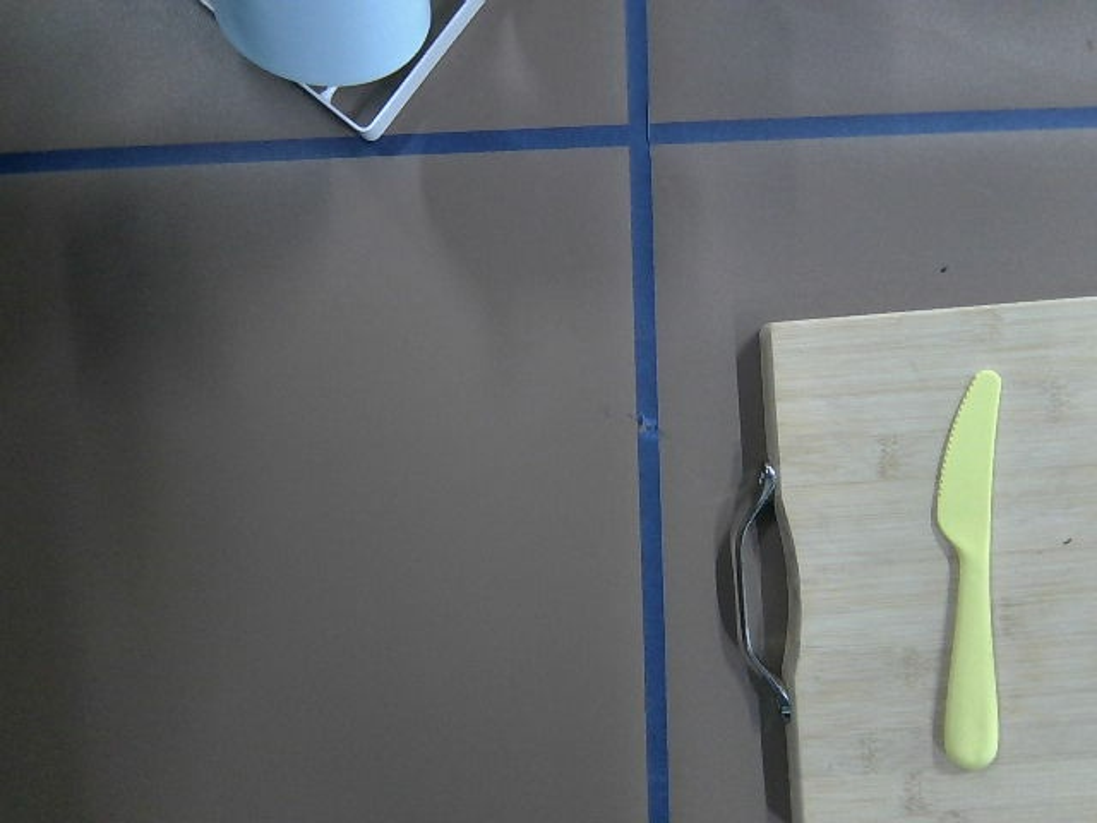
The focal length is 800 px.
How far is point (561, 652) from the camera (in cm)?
37.2
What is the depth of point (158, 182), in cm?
37.4
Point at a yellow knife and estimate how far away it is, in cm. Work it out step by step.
Position in the image: (965, 487)
Opposite edges: (966, 768), (968, 386)
Apparent size = √((968 - 966)² + (768 - 386)²) = 382 px
True size ≈ 16.9 cm
Distance from the camera = focal length × true size / apparent size = 800 × 16.9 / 382 = 35.4 cm
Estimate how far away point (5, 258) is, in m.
0.376
